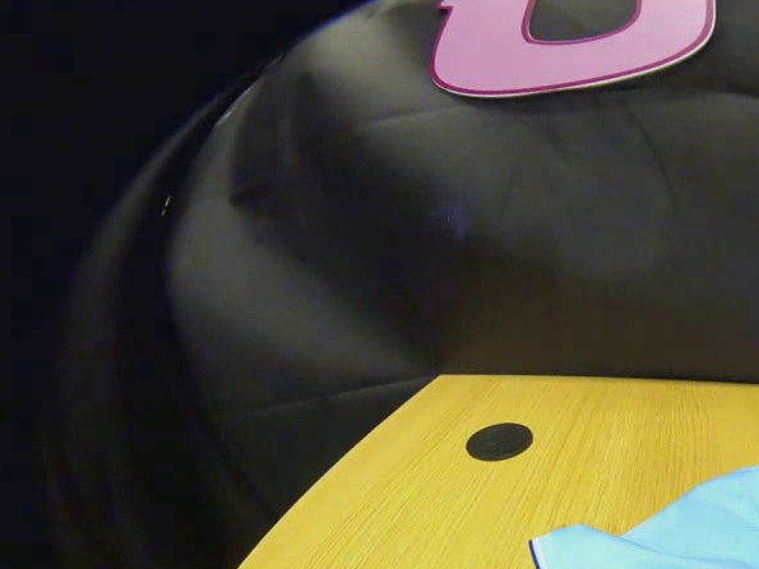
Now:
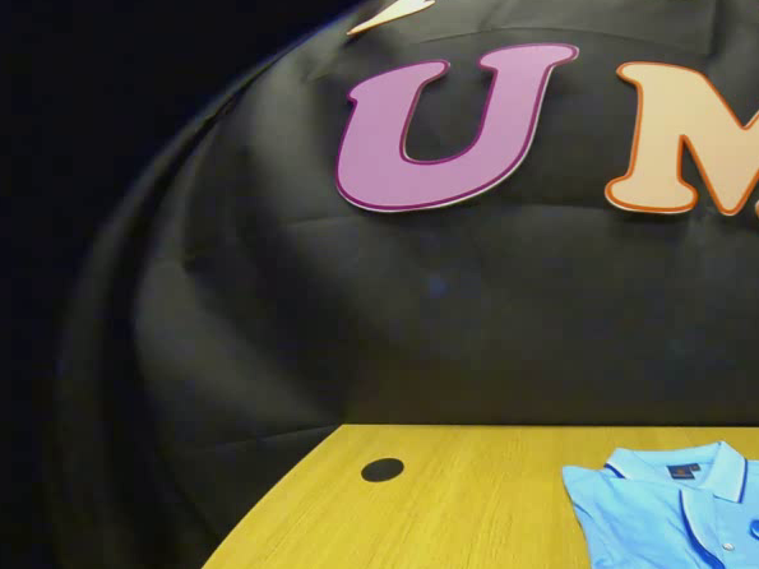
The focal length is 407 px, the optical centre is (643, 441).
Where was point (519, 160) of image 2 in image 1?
[706, 36]
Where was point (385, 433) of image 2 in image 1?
[502, 386]
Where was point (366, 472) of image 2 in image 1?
[475, 445]
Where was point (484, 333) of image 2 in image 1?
[658, 250]
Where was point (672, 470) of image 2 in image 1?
out of view
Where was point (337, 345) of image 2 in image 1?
[433, 268]
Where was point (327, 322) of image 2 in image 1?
[418, 238]
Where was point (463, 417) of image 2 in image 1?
[618, 369]
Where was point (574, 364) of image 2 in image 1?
out of view
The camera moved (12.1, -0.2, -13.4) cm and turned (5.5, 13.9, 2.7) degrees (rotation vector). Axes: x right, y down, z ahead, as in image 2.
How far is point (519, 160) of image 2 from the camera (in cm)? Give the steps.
In image 1: (706, 36)
Lens distortion: too large to triangulate
Estimated depth ≈ 34.1 cm
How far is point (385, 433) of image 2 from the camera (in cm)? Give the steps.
In image 1: (502, 386)
Lens distortion: too large to triangulate
Estimated depth ≈ 48.7 cm
